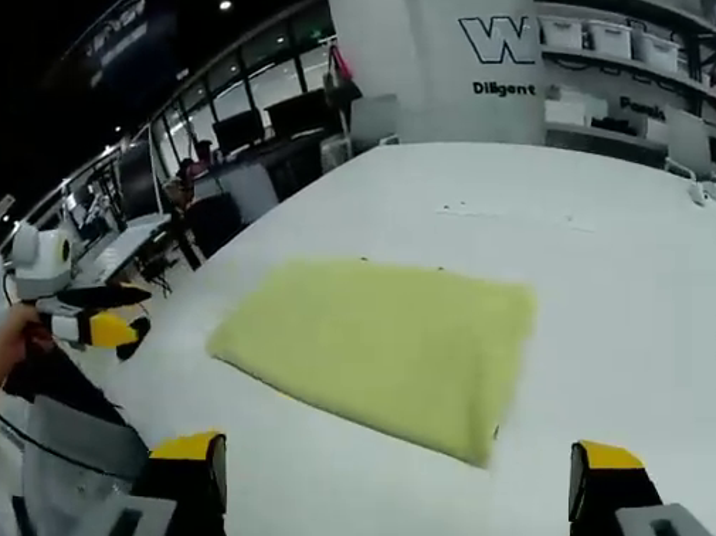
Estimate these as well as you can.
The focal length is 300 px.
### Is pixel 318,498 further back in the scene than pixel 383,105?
nope

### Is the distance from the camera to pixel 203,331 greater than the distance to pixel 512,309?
yep

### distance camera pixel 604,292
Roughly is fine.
About 269 millimeters from the camera.

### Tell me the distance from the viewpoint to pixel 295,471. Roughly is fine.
The depth is 207 millimeters.

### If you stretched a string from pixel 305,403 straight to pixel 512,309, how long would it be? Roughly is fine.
Around 237 millimeters.

